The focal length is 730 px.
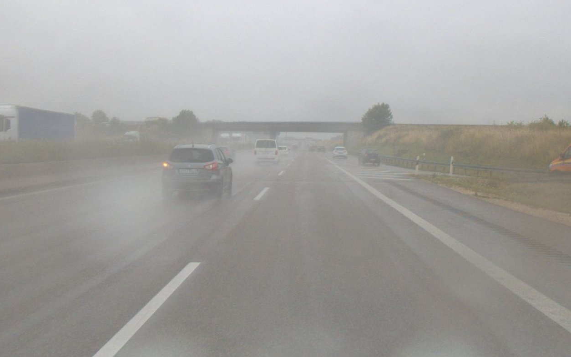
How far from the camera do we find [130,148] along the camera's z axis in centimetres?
4287

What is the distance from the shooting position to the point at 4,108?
5477 centimetres

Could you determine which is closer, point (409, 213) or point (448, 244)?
point (448, 244)

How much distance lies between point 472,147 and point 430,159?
8.69 m

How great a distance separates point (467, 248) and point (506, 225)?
378 cm

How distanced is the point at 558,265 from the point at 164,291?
204 inches

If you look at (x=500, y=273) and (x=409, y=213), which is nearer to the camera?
(x=500, y=273)

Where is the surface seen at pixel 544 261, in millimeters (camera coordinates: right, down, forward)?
(3515, 1078, 9904)

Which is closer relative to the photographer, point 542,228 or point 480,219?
point 542,228

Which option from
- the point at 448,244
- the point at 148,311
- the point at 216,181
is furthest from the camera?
the point at 216,181

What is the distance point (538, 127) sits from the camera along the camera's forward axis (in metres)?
70.3

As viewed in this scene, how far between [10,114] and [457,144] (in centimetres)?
4054

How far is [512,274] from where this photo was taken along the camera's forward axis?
892 centimetres

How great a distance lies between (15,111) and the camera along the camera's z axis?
179 ft

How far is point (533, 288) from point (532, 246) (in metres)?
3.67

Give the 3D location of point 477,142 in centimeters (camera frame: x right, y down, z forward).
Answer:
(1781, -318, 6732)

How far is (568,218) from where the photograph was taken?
16186 millimetres

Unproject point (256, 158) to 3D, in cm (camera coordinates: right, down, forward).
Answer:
(-211, -139, 5400)

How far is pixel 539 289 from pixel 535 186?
76.4 feet

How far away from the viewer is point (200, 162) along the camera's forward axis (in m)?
19.5

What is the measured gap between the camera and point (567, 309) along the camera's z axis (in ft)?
22.9

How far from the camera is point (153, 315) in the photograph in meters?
6.77

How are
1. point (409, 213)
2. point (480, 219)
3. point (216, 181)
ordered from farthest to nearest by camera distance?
point (216, 181) → point (409, 213) → point (480, 219)
